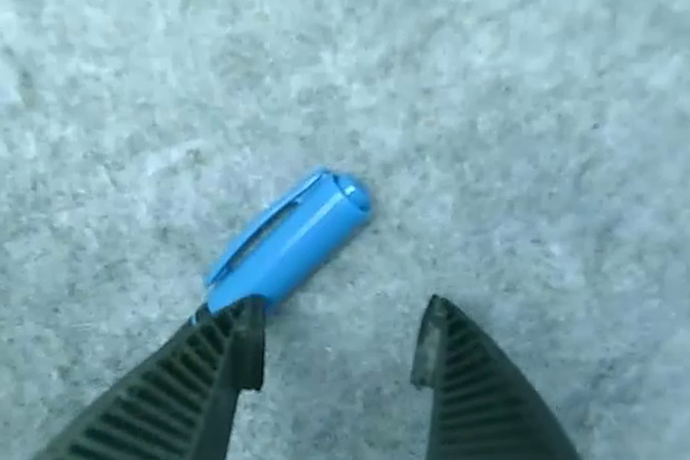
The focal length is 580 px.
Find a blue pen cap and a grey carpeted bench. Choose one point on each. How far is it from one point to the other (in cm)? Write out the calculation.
Blue pen cap: at (289, 241), depth ≈ 11.5 cm
Grey carpeted bench: at (70, 50), depth ≈ 11.3 cm
Difference in the image plane ≈ 5.6 cm
Depth difference = 11.5 - 11.3 = 0.2 cm
Total distance = √(difference in the image plane² + depth difference²) = √(5.6² + 0.2²) = 5.6 cm
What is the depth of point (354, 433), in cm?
14.4
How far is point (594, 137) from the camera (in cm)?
11.3
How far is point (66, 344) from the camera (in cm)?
13.9
